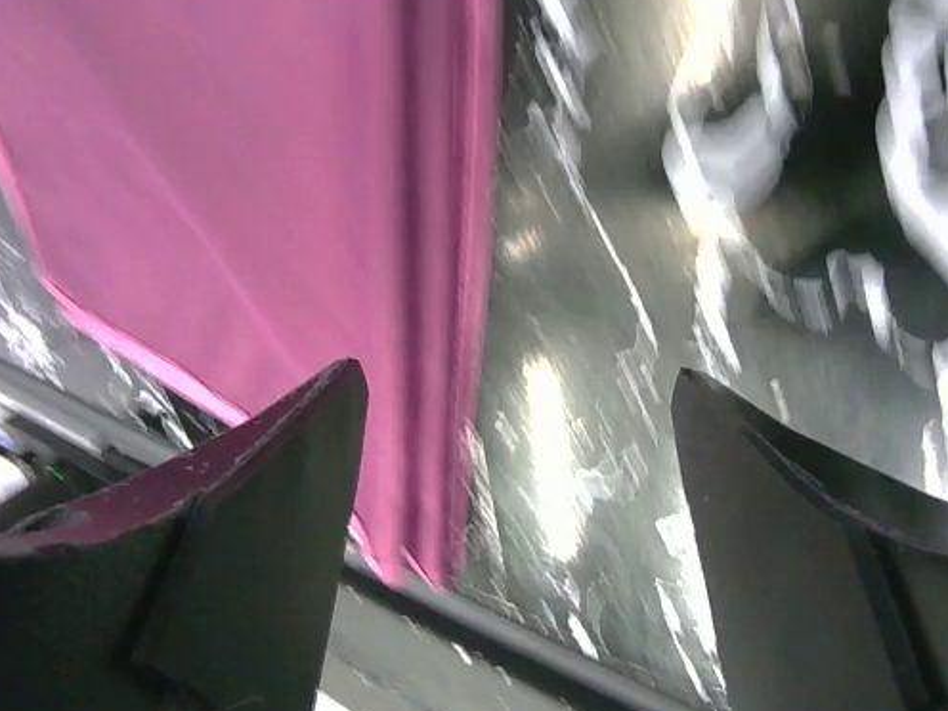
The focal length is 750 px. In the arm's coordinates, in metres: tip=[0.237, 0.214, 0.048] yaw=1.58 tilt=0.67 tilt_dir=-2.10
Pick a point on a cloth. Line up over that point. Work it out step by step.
Cloth: pixel (220, 41)
Going straight down, the gripper lands at: (607, 297)
Gap right in the image ≈ -0.119 m
Gap up in the image ≈ 0.047 m
Image right, in the arm's axes = (cos(yaw), sin(yaw)) = (cos(1.58), sin(1.58)) = (-0.009, 1.000)
Image up, in the arm's axes = (-sin(yaw), cos(yaw)) = (-1.000, -0.009)
Move = gap right × image right + gap up × image up = -0.119 × (-0.009, 1.000) + 0.047 × (-1.000, -0.009) = (-0.046, -0.119) m
New position = tip + move = (0.237, 0.214) + (-0.046, -0.119) = (0.191, 0.095) m
Distance to move = √((-0.046)² + (-0.119)²) = 0.128 m
Lined up to begin with (within 0.02 m)? 0.128 ≥ 0.02, so no
